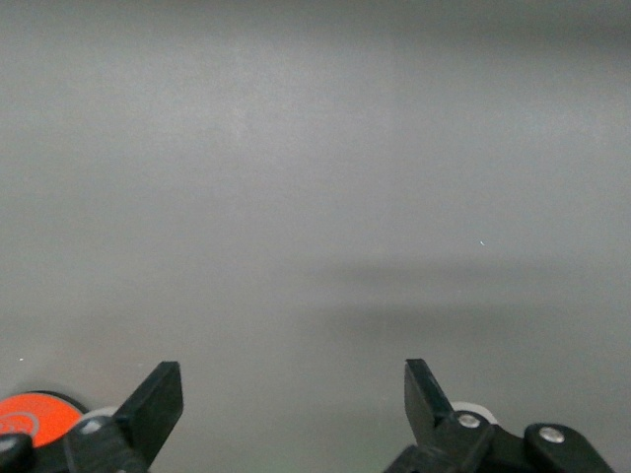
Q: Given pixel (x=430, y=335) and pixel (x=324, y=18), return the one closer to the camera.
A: pixel (x=324, y=18)
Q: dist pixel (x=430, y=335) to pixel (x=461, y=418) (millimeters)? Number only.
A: 498
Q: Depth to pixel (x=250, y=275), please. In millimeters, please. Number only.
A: 567
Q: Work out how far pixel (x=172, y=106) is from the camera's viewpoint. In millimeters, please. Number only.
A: 525
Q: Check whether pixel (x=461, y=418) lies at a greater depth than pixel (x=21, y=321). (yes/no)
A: no
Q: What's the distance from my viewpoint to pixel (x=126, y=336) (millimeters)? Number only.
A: 587
